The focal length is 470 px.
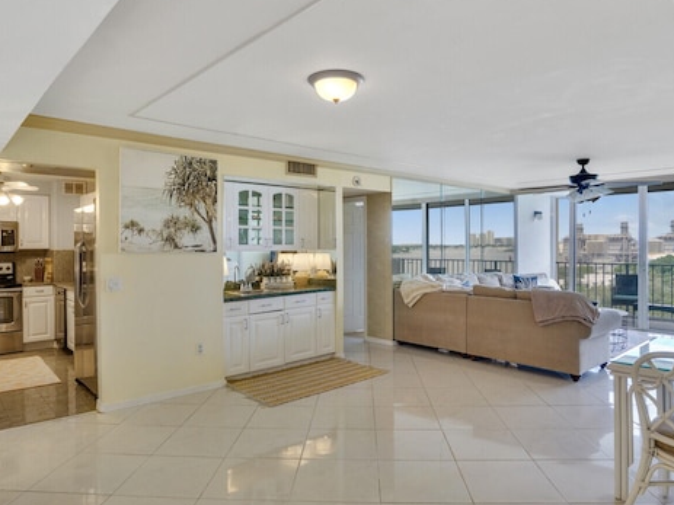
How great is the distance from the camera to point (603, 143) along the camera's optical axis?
468 cm

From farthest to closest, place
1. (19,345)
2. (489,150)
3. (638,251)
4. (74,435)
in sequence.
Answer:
(638,251) → (19,345) → (489,150) → (74,435)

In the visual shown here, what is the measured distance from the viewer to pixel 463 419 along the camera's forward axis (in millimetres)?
3749

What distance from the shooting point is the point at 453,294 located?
5758mm

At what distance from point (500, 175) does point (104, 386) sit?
5.73 m

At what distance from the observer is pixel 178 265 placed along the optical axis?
433 cm

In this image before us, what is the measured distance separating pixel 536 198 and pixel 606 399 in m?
5.01

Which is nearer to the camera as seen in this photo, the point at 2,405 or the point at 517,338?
the point at 2,405

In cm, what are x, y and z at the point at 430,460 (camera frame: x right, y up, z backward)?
(60, -133, -305)

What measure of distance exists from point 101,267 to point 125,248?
241 mm

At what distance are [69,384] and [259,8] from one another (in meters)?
4.34

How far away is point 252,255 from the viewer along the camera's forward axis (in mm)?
5868

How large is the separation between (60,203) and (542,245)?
7.82 meters

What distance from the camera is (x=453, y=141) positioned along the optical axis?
15.2ft

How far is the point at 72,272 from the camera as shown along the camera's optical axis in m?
6.60

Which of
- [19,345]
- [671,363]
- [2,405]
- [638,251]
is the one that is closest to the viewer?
[671,363]

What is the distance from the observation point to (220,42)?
2.30m

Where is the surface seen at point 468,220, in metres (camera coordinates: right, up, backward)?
(2.09, 0.51, -7.49)

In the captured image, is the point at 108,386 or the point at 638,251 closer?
the point at 108,386

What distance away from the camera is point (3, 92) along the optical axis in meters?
2.20

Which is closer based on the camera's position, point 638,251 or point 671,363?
point 671,363

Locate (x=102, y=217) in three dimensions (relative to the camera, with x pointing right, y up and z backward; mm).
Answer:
(-1921, 289, -3917)

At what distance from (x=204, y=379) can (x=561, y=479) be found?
3.13 m
